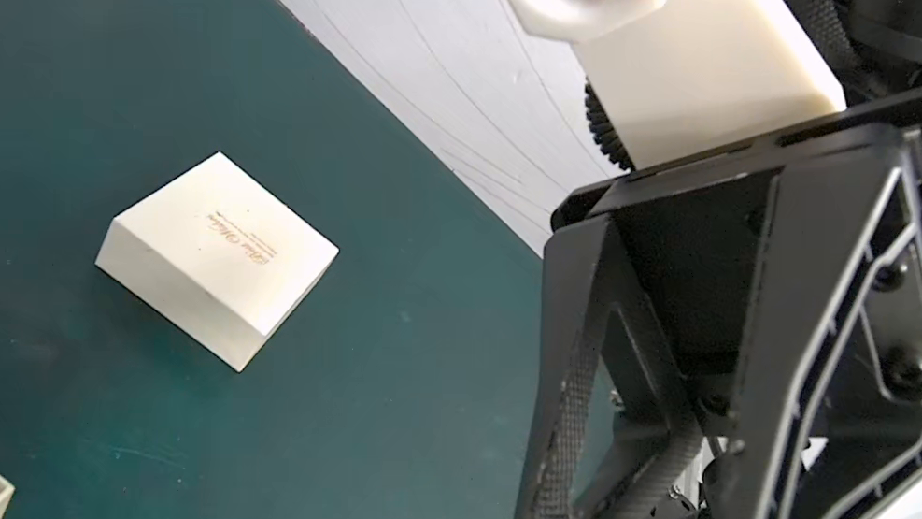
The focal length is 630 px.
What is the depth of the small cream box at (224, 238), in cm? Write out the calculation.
True span ~ 9.4 cm
Endpoints: (162, 314), (265, 189)
Apparent span = sqrt((265 - 162)**2 + (314 - 189)**2) = 162 px
Depth = focal length * true span / apparent span = 630 * 9.4 / 162 = 36.6 cm
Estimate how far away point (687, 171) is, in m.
0.141
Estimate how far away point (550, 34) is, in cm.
11.6
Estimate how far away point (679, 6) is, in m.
0.119
